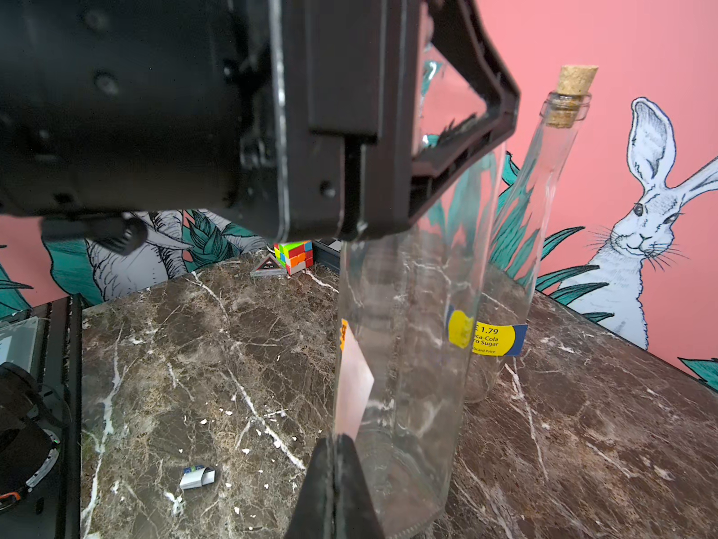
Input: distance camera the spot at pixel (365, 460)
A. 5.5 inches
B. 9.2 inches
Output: A
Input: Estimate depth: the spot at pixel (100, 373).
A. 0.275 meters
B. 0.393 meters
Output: B
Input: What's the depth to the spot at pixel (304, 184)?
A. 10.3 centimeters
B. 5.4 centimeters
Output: B
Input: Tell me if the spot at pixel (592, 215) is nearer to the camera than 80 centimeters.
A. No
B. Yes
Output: B
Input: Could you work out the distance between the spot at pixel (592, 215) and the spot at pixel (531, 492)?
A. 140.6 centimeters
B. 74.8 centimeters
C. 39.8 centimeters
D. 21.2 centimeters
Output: C
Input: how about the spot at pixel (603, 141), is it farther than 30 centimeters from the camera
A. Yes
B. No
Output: A
